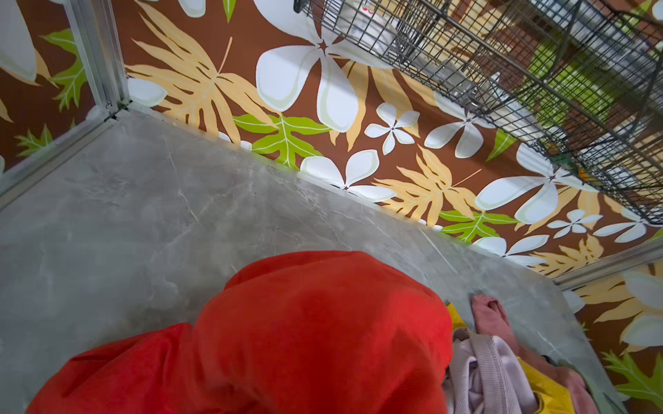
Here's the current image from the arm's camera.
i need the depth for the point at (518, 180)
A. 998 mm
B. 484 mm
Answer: B
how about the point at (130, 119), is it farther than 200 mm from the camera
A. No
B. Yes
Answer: B
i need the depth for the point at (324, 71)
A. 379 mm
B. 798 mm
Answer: A
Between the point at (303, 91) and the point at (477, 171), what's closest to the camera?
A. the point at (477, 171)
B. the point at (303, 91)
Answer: B
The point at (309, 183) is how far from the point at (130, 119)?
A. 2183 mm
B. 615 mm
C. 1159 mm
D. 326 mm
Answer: D
